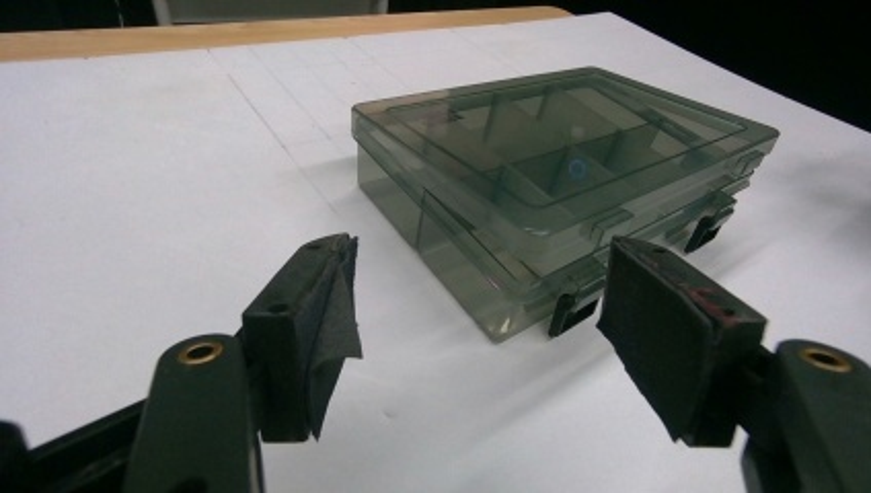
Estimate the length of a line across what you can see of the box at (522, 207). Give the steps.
Actual size ≈ 19.8 cm
Edges: (397, 227), (750, 173)
Size in pixels = √((750 - 397)² + (227 - 173)²) = 357 px
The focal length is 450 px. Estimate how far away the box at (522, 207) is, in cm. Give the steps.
Distance from the camera = focal length × actual size / size in pixels = 450 × 19.8 / 357 = 25.0 cm
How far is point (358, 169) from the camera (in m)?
0.248
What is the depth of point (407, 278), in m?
0.213
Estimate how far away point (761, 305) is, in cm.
24.0
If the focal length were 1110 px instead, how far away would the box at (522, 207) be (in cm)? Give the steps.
Distance from the camera = focal length × actual size / size in pixels = 1110 × 19.8 / 357 = 61.6 cm
